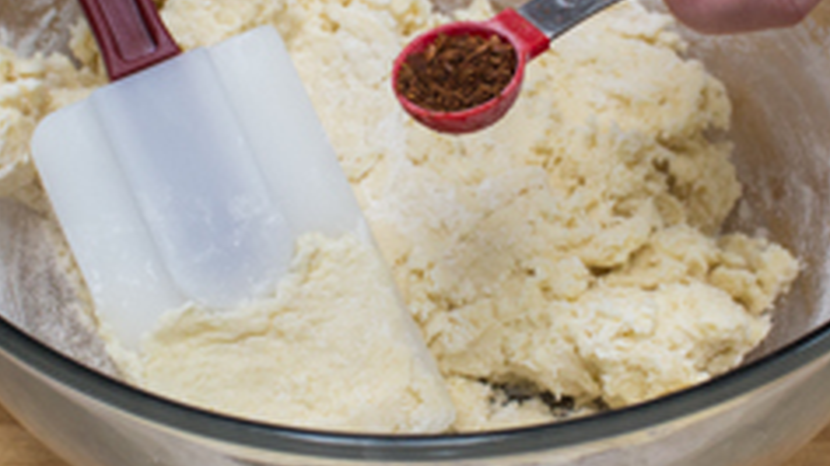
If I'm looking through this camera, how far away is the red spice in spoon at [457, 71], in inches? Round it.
About 14 in from the camera.
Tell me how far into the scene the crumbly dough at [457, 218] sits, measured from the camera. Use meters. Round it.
It's roughly 0.38 m from the lens.
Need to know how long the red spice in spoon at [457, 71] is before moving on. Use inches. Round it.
Maybe 1 in.
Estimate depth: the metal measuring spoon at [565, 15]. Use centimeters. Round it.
It's 34 cm away.
